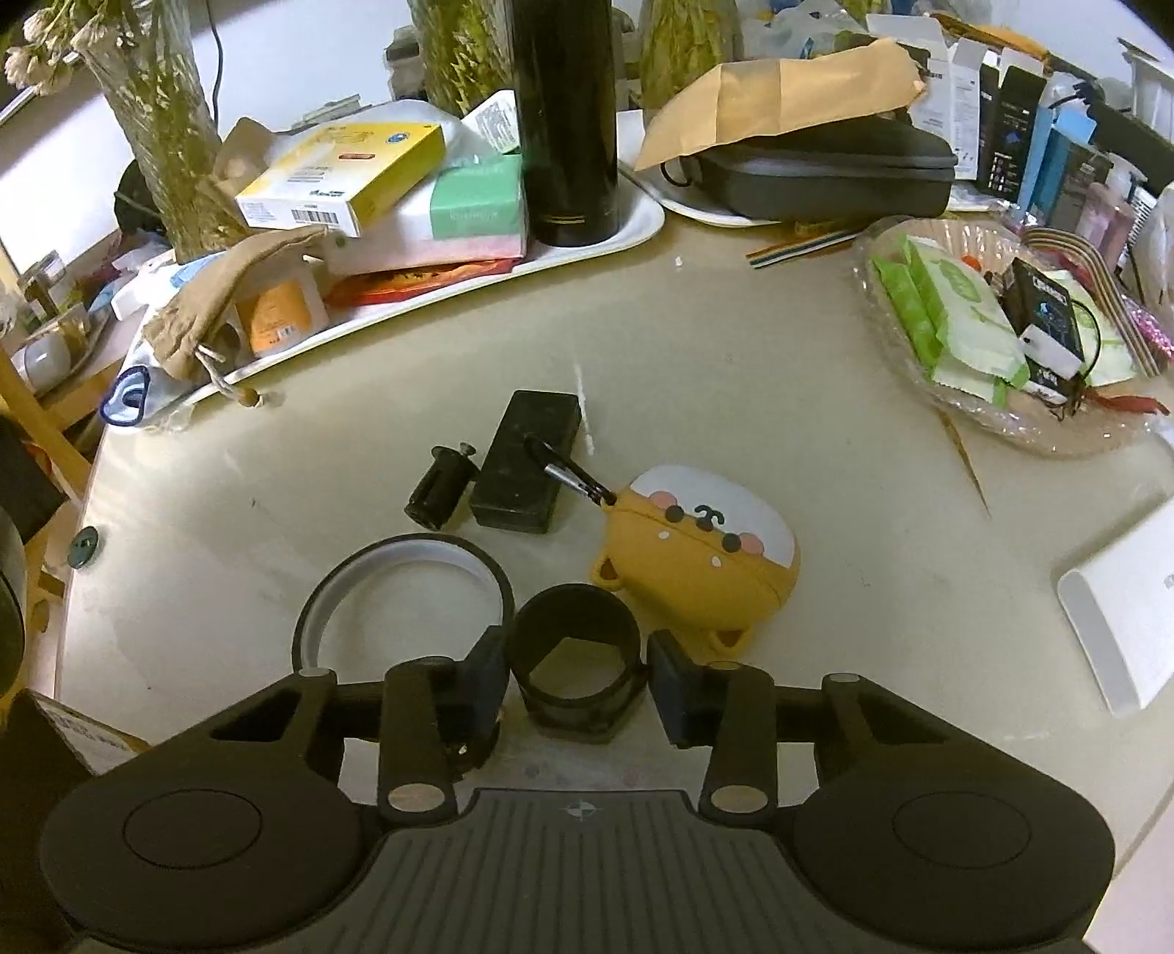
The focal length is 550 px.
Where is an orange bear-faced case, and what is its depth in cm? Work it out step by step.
Location: (690, 541)
Edges: (612, 504), (786, 600)
Apparent size = √((786 - 612)² + (600 - 504)²) = 199 px
Real size ≈ 6.9 cm
Distance = focal length · real size / apparent size = 550 · 6.9 / 199 = 19.1 cm
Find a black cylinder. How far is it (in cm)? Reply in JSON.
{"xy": [564, 67], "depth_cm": 24.7}
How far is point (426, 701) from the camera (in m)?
0.085
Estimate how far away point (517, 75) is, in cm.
26.0
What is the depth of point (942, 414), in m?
0.249
